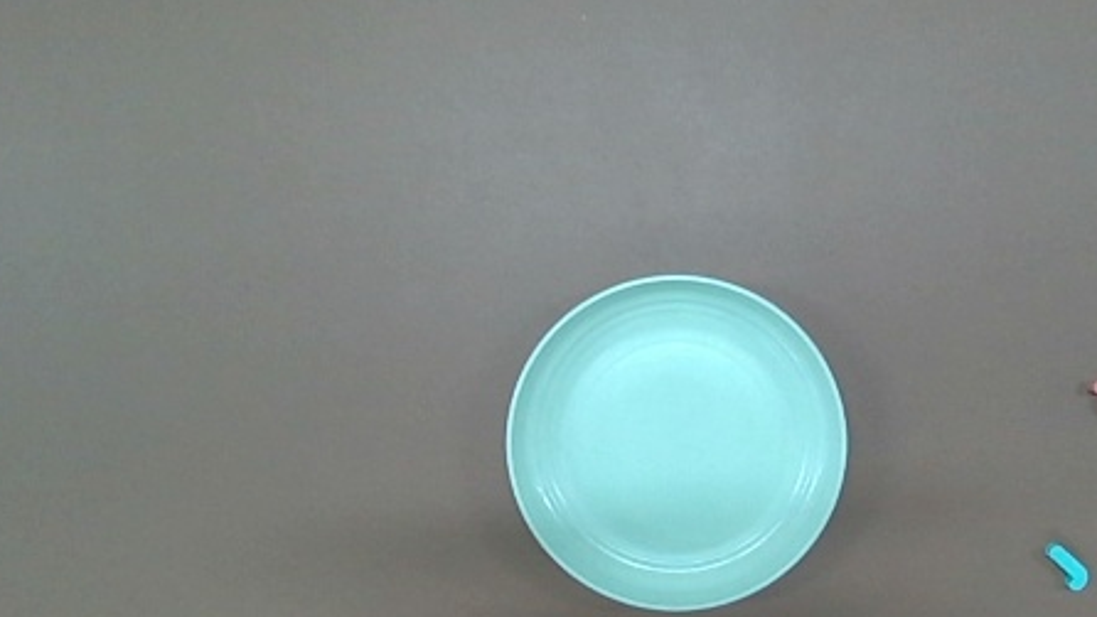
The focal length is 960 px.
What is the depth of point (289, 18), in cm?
54.2
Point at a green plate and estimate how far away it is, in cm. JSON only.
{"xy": [675, 419], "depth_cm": 57.3}
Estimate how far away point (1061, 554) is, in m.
0.59
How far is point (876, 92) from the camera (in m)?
0.55
